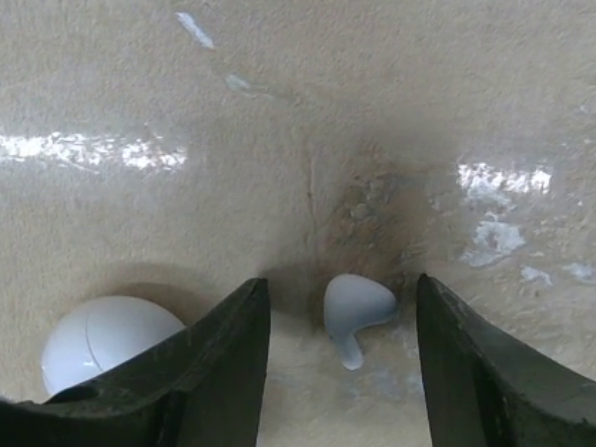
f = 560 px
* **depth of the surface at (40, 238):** 6.0 inches
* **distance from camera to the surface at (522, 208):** 5.4 inches
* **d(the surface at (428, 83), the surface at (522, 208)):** 1.6 inches
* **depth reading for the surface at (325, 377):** 6.5 inches
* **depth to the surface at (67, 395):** 2.9 inches
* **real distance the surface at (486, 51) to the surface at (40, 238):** 4.7 inches
